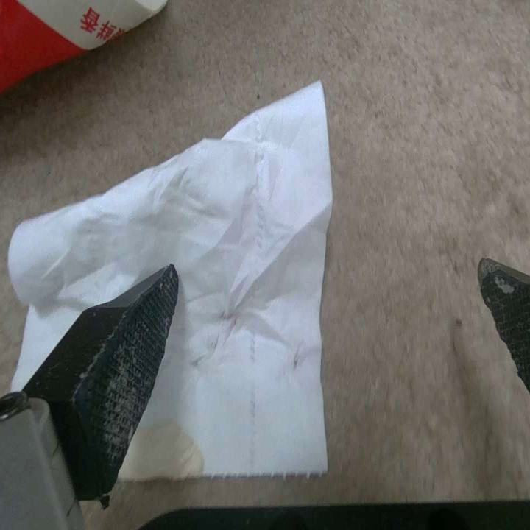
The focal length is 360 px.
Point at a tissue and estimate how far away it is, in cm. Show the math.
Pixel: (235, 294)
Edges: (13, 288), (322, 278)
Span in the image = √((322 - 13)² + (288 - 278)²) = 309 px
True span ≈ 11.0 cm
Depth = focal length × true span / span in the image = 360 × 11.0 / 309 = 12.8 cm
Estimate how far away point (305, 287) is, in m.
0.141
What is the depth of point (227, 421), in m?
0.126
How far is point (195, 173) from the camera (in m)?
0.136
